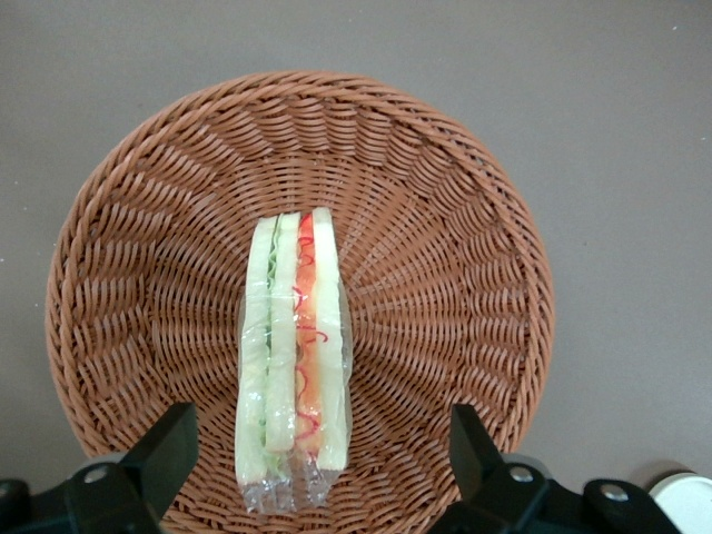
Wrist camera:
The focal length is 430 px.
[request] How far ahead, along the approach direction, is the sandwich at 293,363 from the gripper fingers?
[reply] Along the tool axis, the sandwich at 293,363 sits beyond the tool tip by 41 mm.
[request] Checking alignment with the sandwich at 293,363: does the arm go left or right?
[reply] To line up with the sandwich at 293,363, the gripper must shift left.
